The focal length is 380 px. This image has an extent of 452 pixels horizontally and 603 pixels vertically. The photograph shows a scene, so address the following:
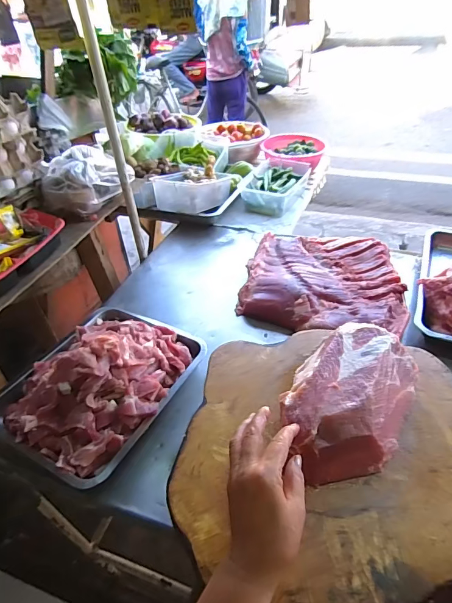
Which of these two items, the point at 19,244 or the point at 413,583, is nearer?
the point at 413,583

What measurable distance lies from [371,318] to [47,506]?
29.08 inches

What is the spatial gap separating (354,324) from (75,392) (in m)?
0.43

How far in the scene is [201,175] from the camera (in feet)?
3.80

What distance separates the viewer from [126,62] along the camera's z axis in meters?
1.29

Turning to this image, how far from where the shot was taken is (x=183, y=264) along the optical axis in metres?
0.96

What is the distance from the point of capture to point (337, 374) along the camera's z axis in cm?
46.7

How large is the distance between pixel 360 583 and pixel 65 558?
1.00 meters

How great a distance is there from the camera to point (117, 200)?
893 mm

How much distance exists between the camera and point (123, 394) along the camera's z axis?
23.05 inches

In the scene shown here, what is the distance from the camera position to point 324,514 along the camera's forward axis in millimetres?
410

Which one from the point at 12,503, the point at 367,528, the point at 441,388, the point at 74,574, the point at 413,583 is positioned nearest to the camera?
the point at 413,583

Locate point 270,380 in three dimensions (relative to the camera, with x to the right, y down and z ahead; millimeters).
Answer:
(69, 119, 556)

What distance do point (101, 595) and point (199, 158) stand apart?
1.33 m

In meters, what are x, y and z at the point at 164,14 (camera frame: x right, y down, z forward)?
(-0.090, -0.435, 0.605)

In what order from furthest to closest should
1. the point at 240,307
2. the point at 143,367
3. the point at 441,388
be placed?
the point at 240,307 > the point at 143,367 > the point at 441,388

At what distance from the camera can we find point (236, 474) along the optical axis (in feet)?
1.23

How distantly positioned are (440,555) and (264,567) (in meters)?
0.20

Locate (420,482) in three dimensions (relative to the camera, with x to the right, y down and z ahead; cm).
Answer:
(23.2, 21.6, 42.7)

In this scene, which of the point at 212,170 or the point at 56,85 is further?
the point at 56,85

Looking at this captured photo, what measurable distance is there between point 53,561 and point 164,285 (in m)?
0.84

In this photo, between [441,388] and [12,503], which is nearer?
[441,388]

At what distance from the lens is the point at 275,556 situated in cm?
32.5
